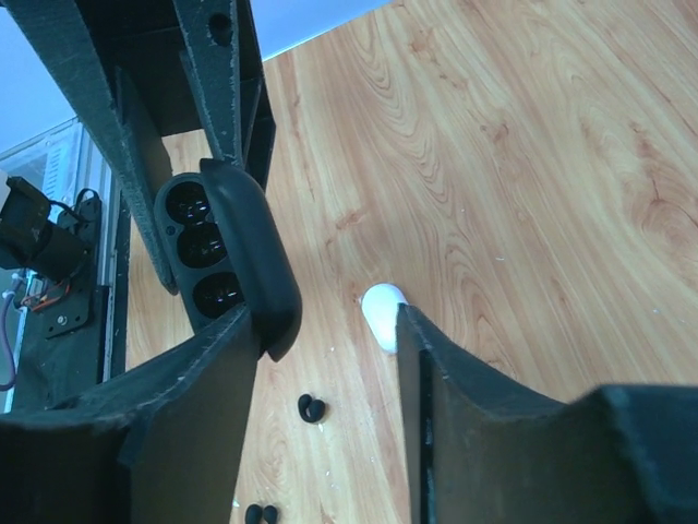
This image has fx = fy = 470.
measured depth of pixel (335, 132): 56.7 cm
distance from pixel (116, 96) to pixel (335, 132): 43.5 cm
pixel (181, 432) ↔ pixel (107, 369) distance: 51.3 cm
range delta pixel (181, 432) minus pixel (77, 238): -52.1 cm
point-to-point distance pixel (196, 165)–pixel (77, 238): 18.0 cm
